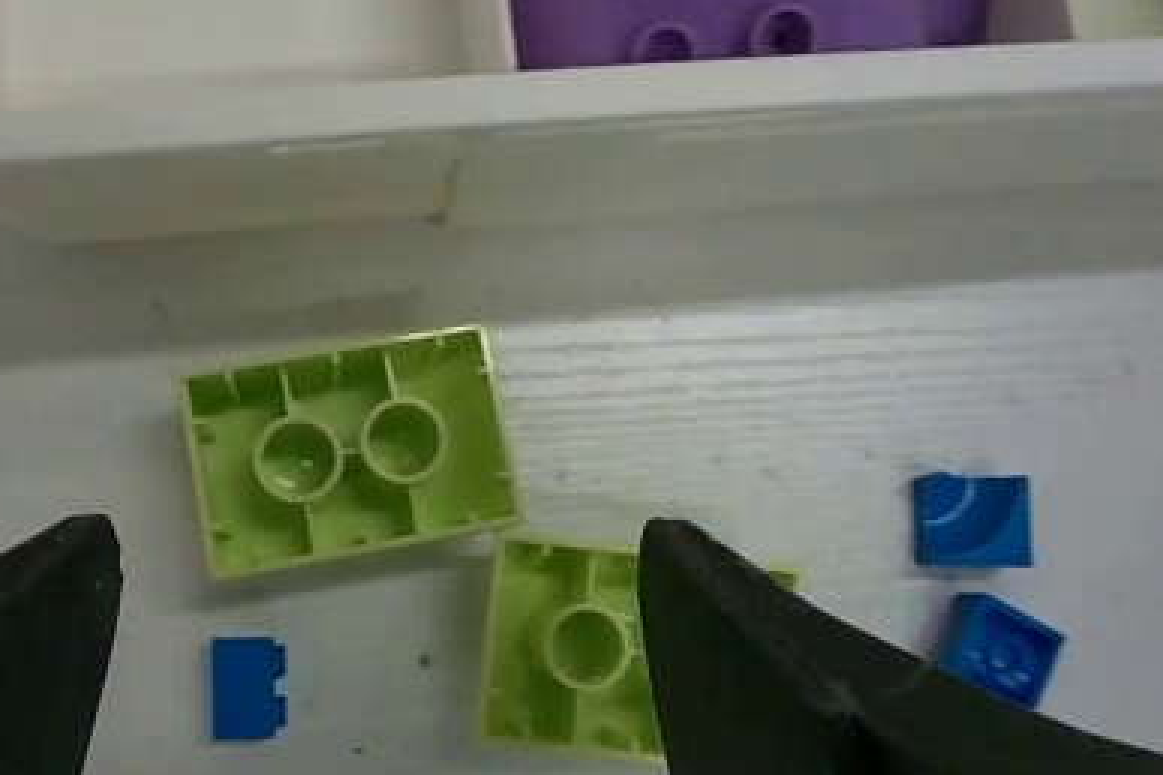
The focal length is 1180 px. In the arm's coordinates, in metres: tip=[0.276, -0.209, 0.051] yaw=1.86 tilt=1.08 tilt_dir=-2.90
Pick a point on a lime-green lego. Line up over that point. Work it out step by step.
Lime-green lego: at (563, 683)
Where the gripper would land: (386, 560)
Offset right in the image ≈ 0.026 m
Offset up in the image ≈ -0.018 m
Image right, in the arm's axes = (cos(yaw), sin(yaw)) = (cos(1.86), sin(1.86)) = (-0.285, 0.958)
Image up, in the arm's axes = (-sin(yaw), cos(yaw)) = (-0.958, -0.285)
Move = offset right × image right + offset up × image up = 0.026 × (-0.285, 0.958) + (-0.018) × (-0.958, -0.285) = (0.010, 0.030) m
New position = tip + move = (0.276, -0.209) + (0.010, 0.030) = (0.286, -0.179) m
Length of the move = √(0.010² + 0.030²) = 0.032 m
Lined up to begin with (within 0.02 m)? 0.032 ≥ 0.02, so no
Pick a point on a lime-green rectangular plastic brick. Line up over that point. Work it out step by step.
Lime-green rectangular plastic brick: at (350, 452)
Where the gripper would land: (386, 560)
Offset right in the image ≈ -0.006 m
Offset up in the image ≈ 0.016 m
Image right, in the arm's axes = (cos(yaw), sin(yaw)) = (cos(1.86), sin(1.86)) = (-0.285, 0.958)
Image up, in the arm's axes = (-sin(yaw), cos(yaw)) = (-0.958, -0.285)
Move = offset right × image right + offset up × image up = -0.006 × (-0.285, 0.958) + 0.016 × (-0.958, -0.285) = (-0.014, -0.010) m
New position = tip + move = (0.276, -0.209) + (-0.014, -0.010) = (0.262, -0.219) m
Length of the move = √((-0.014)² + (-0.010)²) = 0.017 m
Lined up to begin with (within 0.02 m)? 0.017 < 0.02, so yes
